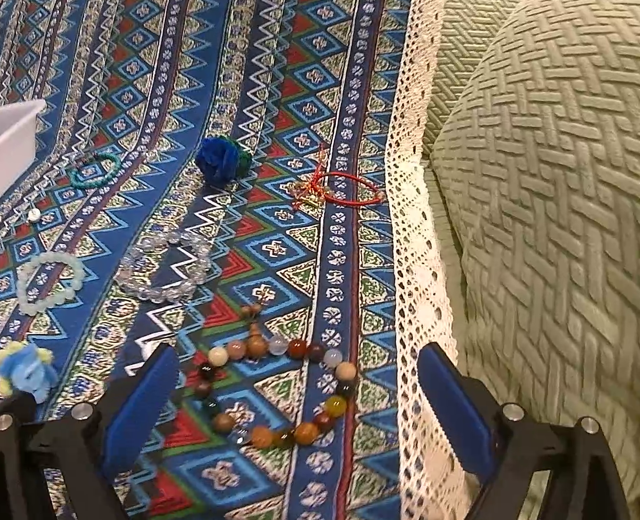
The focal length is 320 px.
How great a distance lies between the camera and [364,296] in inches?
7.54

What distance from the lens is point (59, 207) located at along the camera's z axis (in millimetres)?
205

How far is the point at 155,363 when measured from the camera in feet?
0.294

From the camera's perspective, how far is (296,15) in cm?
24.7

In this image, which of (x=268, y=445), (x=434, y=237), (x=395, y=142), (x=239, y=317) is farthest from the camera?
(x=395, y=142)

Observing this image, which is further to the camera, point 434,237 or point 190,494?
point 434,237

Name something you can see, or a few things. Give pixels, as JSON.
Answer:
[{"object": "brown mixed-bead bracelet", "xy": [278, 393]}, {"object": "red string bracelet", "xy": [344, 189]}, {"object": "green woven pillow", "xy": [580, 208]}]

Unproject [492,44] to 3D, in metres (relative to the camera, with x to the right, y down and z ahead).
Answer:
(0.150, -0.181, 0.190)

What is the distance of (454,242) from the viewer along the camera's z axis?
23.4cm

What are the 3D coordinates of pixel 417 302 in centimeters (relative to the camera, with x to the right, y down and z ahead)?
(6.2, 2.7, 19.3)

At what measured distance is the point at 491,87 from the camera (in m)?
0.179

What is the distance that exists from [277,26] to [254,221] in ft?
0.687

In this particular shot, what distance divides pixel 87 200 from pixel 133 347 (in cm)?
15.9

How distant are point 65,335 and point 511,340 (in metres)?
0.245

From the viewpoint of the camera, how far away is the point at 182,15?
9.39 inches

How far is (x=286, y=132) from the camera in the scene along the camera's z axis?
11.54 inches

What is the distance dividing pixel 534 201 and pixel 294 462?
169 millimetres

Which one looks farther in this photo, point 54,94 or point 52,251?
point 54,94
